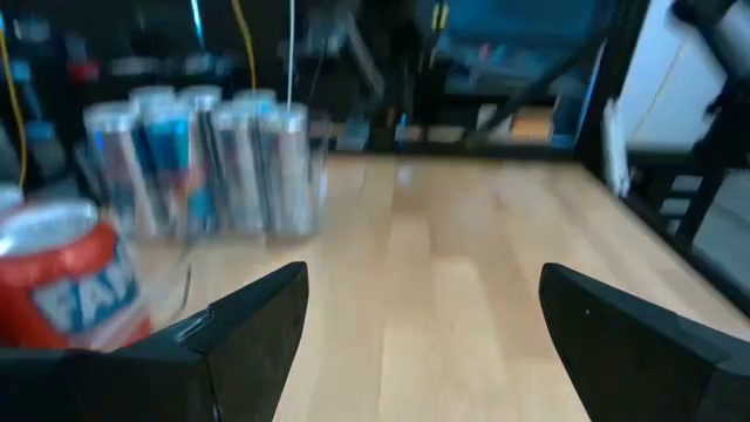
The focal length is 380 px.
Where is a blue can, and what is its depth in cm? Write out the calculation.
Position in the image: (181, 162)
Edge pixels: (165, 103), (198, 235)
Size in pixels = √((198 − 165)² + (235 − 103)²) = 136 px
True size ≈ 14.7 cm
Distance from the camera = focal length × true size ÷ size in pixels = 380 × 14.7 ÷ 136 = 41.1 cm
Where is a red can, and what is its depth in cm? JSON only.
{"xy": [72, 300], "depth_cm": 21.1}
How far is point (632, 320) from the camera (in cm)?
6.9
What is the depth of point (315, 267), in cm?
39.3
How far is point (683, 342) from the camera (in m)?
0.06
